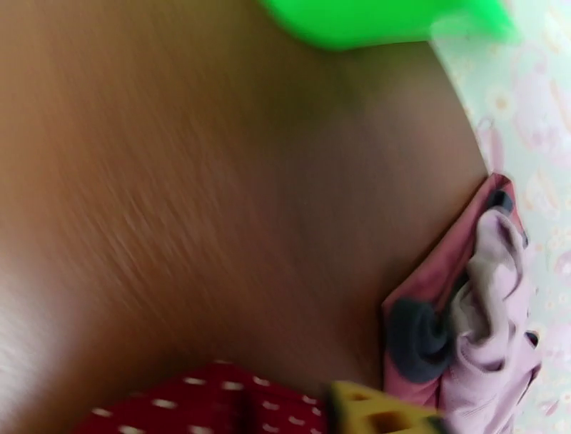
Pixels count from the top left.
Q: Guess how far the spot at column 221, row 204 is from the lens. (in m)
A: About 0.111 m.
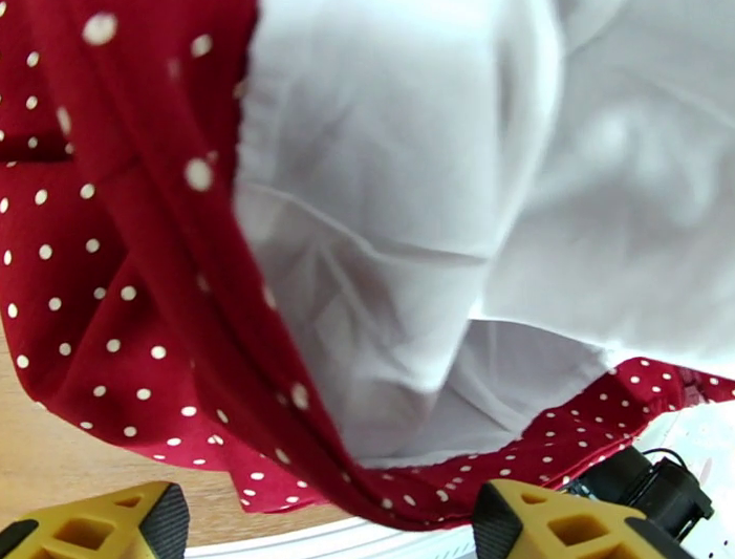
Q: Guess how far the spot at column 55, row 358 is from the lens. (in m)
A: About 0.094 m.
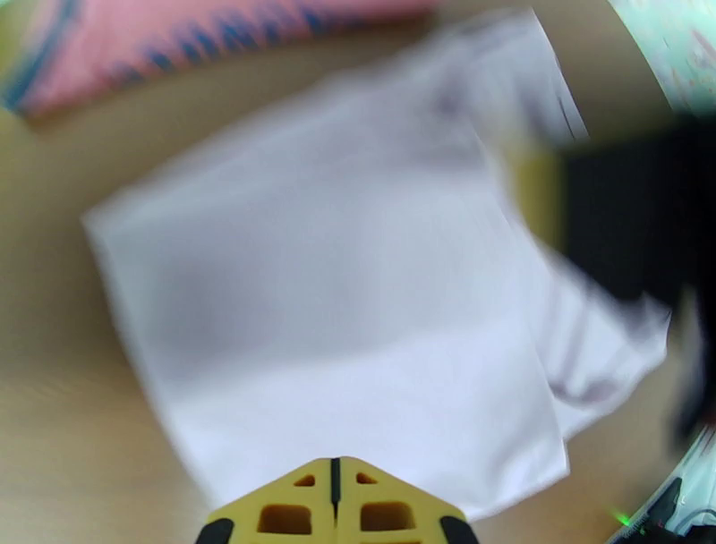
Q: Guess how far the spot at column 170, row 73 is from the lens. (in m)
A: About 0.182 m.
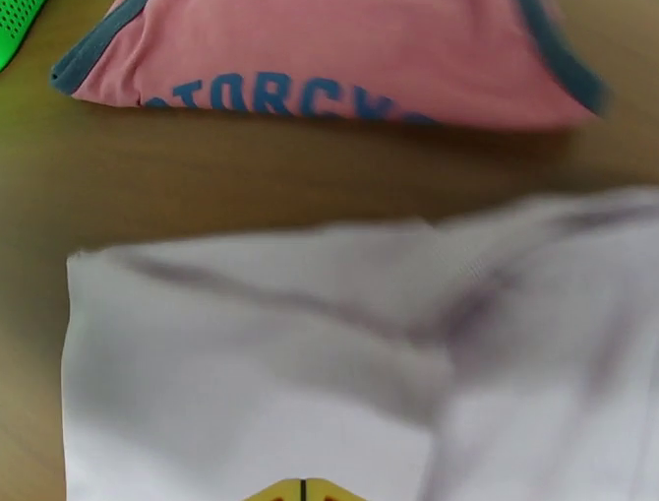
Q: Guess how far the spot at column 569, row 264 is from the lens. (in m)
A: About 0.168 m.
